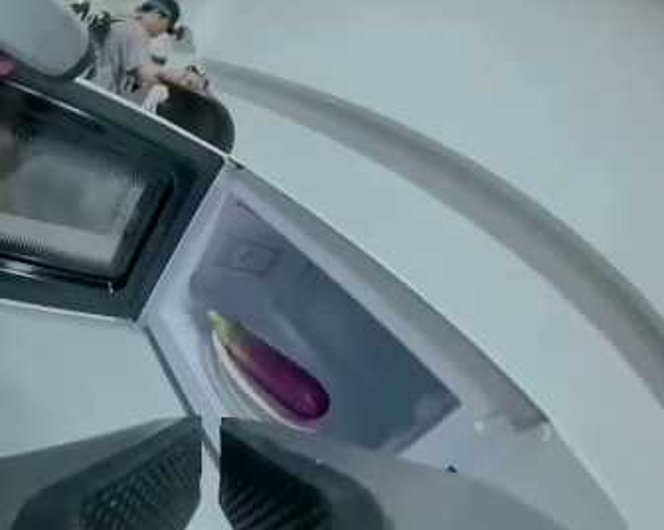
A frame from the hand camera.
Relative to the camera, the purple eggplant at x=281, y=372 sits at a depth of 13in.
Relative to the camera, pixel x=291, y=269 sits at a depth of 21in.
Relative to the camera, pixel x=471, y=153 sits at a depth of 45in.
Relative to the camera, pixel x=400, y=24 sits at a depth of 51in.
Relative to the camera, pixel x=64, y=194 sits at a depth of 8in.
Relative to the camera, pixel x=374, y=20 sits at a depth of 53in.
